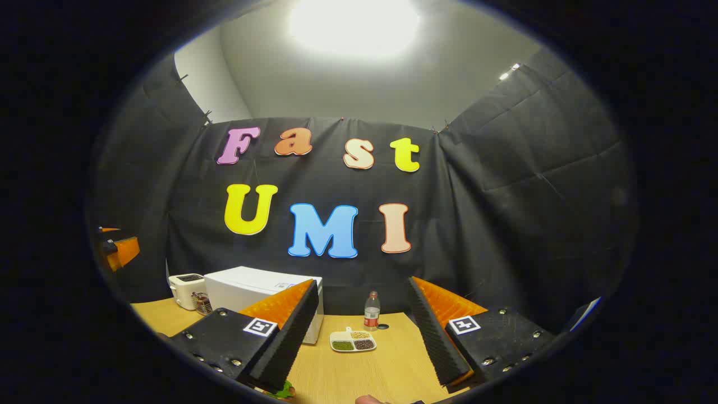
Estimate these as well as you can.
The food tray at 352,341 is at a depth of 17.9 inches.
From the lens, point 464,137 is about 35.9 inches away.
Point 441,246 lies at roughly 35.4 inches from the camera.
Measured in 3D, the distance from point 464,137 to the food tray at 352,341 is 51.2 inches.
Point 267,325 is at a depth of 2.5 inches.
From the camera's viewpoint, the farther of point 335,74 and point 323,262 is point 335,74.
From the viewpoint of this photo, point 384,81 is 63.6 inches away.
